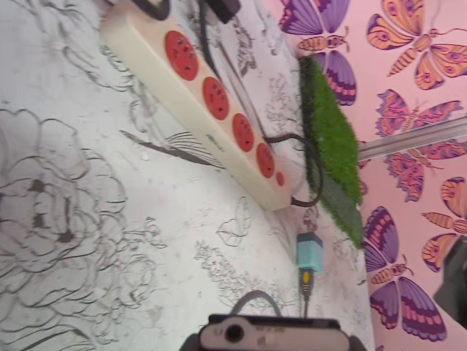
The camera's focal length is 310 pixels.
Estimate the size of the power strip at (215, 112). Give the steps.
Real size ≈ 24.1 cm
Edges: (115, 5), (290, 193)
Apparent size = √((290 - 115)² + (193 - 5)²) = 257 px
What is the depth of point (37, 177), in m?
0.162
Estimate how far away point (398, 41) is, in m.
0.638
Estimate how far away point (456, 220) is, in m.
0.760
